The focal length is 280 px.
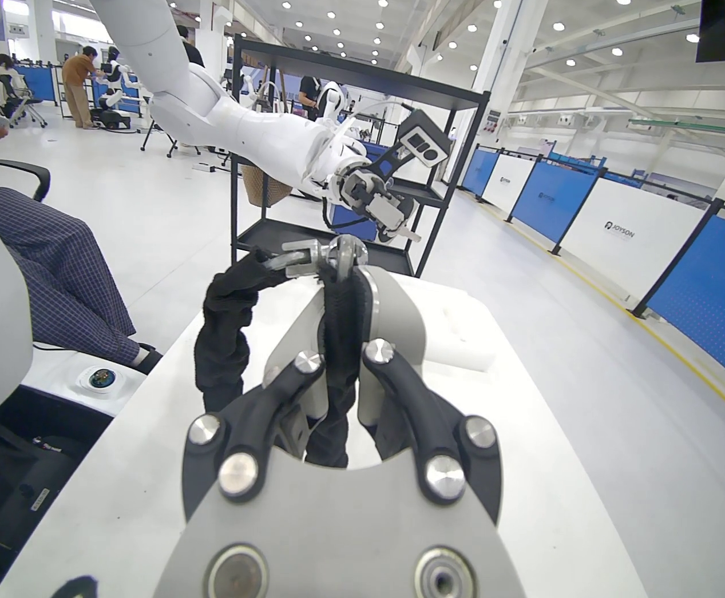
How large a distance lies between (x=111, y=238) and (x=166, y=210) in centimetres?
61.9

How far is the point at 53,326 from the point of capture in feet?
2.066

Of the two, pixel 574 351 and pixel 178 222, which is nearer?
pixel 574 351

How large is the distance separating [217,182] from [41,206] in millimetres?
2690

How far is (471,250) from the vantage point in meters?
2.910

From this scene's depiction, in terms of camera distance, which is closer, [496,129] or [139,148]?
[139,148]

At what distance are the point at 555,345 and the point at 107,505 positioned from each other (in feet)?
7.085

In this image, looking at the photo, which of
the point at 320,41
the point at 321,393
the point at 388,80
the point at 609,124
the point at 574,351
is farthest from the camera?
the point at 320,41

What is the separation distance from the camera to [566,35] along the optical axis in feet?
12.978

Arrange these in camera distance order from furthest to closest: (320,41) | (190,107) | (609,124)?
1. (320,41)
2. (609,124)
3. (190,107)

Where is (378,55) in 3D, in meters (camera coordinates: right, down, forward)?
(0.321, -5.148, 5.396)

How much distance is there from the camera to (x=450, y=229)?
340.9 centimetres

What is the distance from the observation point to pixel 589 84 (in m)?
4.657

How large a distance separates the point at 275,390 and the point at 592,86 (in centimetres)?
736.2

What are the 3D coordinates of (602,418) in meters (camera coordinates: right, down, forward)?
(1.185, 0.594, 1.352)

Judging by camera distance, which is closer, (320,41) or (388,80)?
(388,80)

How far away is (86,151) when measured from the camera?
291.4cm

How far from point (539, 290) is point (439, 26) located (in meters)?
5.880

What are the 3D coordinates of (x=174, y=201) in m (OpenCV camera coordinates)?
(-1.736, -0.891, 2.361)

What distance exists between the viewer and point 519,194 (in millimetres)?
4129

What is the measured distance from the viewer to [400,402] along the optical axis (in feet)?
0.250

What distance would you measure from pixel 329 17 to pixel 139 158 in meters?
4.731

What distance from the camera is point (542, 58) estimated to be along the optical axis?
448.5 cm
